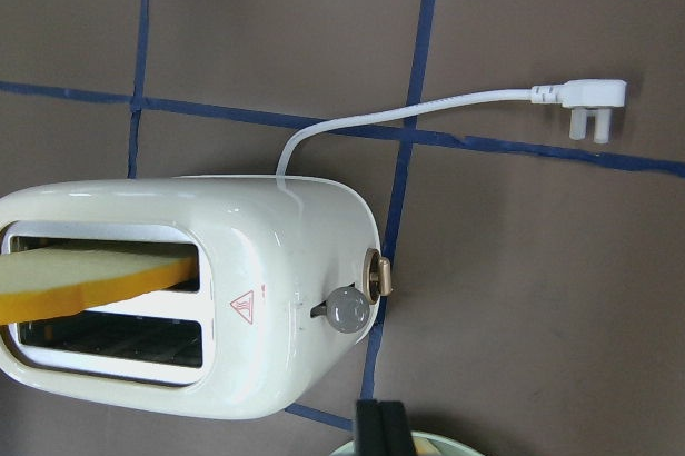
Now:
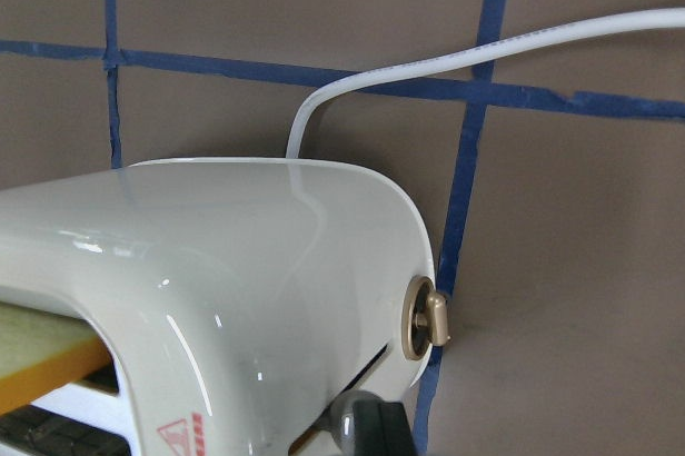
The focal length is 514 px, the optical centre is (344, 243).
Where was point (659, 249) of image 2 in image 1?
[519, 232]
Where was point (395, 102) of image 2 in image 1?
[353, 140]
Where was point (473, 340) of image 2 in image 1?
[405, 303]
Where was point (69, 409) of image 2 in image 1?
[155, 311]
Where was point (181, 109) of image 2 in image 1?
[192, 142]
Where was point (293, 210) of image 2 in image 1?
[299, 192]
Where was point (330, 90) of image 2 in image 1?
[310, 130]
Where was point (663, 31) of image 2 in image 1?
[512, 102]
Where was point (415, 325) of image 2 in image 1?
[370, 280]
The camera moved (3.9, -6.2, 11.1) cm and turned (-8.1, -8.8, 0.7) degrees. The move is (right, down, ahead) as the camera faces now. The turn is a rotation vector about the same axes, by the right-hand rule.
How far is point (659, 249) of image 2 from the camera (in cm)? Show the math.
In image 1: (519, 232)
Lens distortion: small
Without the rotation = (519, 232) rotated by (8.1, 8.8, -0.7) degrees = (615, 152)
Parallax in y = 152 - 249 = -97 px
Pixels from centre = 152 - 243 = -91 px
Depth = (focal length * move down - pixels from centre * move ahead) / parallax = (514 * (-6.2) - (-91) * 11.1) / (-97) = (-3186.8 - (-1010.1)) / (-97) = -2176.7 / (-97) = 22.4 cm
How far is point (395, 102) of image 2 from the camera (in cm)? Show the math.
In image 1: (353, 140)
Lens distortion: small
Without the rotation = (353, 140) rotated by (8.1, 8.8, -0.7) degrees = (433, 59)
Parallax in y = 59 - 102 = -43 px
Pixels from centre = 59 - 243 = -184 px
Depth = (focal length * move down - pixels from centre * move ahead) / parallax = (514 * (-6.2) - (-184) * 11.1) / (-43) = (-3186.8 - (-2042.4)) / (-43) = -1144.4 / (-43) = 26.6 cm
